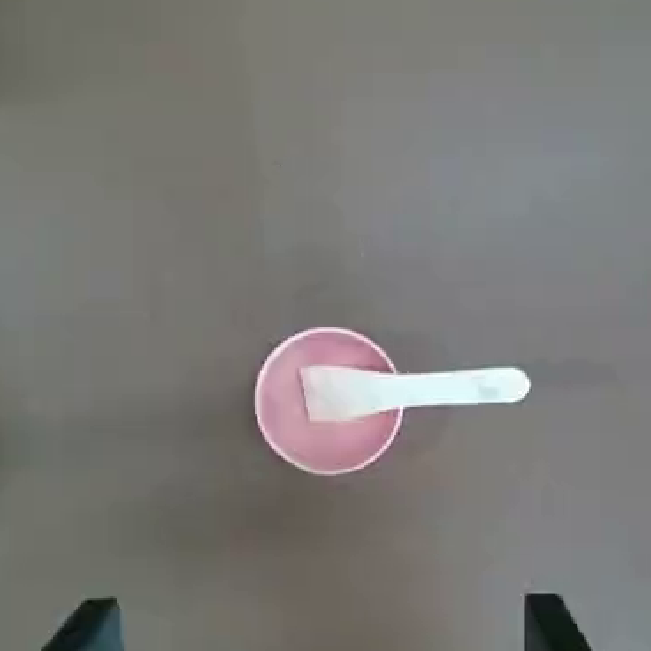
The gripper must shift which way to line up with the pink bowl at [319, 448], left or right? left
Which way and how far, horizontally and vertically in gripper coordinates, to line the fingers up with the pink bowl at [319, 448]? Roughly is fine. 0.03 m left / 0.07 m down
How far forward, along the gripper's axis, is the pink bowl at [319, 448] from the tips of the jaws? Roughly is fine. ~0.42 m
